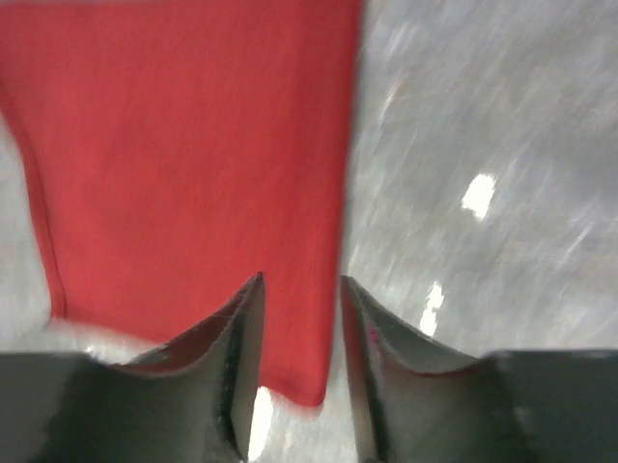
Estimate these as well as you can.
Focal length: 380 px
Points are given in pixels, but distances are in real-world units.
Query: How far from the spot at pixel x=422, y=119 is the spot at pixel x=47, y=94?
Result: 25.4 centimetres
Query: farther from camera: the spot at pixel x=307, y=378 or the spot at pixel x=338, y=113?
Result: It would be the spot at pixel x=307, y=378.
Query: Give me the range from the camera to the spot at pixel x=354, y=151.
Result: 20.6 centimetres, roughly.
Query: Quick one: the spot at pixel x=252, y=111 or the spot at pixel x=47, y=94, which is farther out from the camera?
Result: It would be the spot at pixel x=47, y=94.
Query: What depth would a depth sensor at the camera report for the spot at pixel x=70, y=284?
Result: That's 31.7 centimetres.
Query: How far does the camera sit from the spot at pixel x=422, y=119?
Result: It's about 19.0 centimetres away.
Query: So how far is the spot at pixel x=338, y=113 from the spot at pixel x=307, y=378?
Result: They're about 17.7 centimetres apart.
